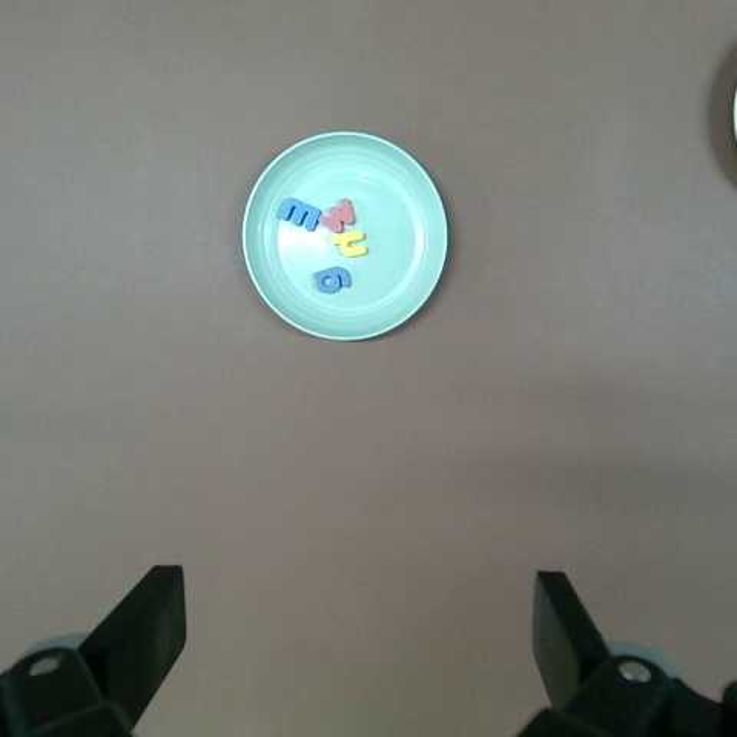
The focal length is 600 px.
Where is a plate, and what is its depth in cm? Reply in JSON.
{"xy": [343, 221], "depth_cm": 59.5}
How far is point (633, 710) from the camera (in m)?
0.094
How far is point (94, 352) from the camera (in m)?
0.618
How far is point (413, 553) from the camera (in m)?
0.649
